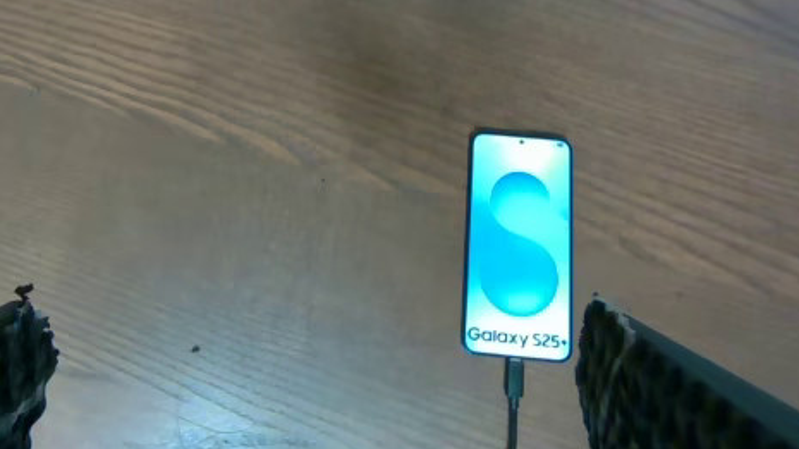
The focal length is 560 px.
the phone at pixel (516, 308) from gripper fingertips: 33cm.
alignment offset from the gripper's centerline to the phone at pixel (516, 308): Right 14cm; down 20cm.
